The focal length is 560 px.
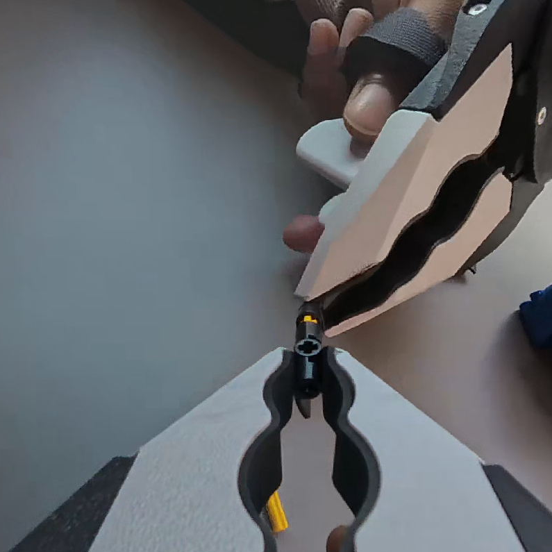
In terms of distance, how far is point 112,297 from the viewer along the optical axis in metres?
0.200

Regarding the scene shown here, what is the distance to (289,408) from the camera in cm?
12.0

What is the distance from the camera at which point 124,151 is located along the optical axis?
0.247m

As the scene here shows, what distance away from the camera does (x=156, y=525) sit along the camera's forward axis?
0.077 metres

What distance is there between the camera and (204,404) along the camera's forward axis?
108 mm
